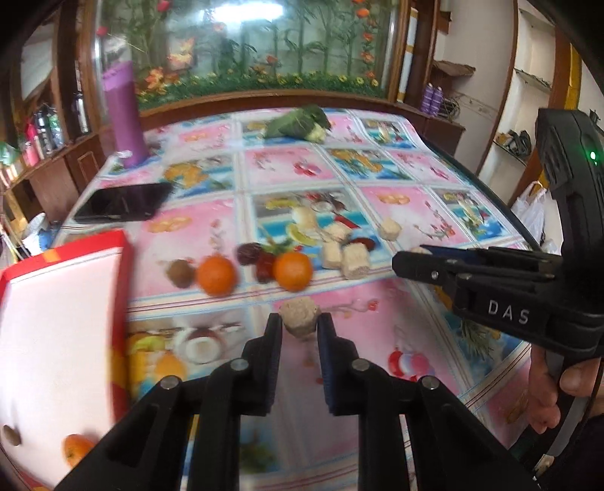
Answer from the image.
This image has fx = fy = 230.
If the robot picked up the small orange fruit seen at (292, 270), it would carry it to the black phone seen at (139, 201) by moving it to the left in the frame.
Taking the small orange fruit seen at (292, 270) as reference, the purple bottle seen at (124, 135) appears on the left side in the photo.
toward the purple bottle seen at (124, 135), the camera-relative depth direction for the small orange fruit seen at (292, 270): farther
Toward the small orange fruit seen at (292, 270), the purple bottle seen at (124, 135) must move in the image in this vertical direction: down.
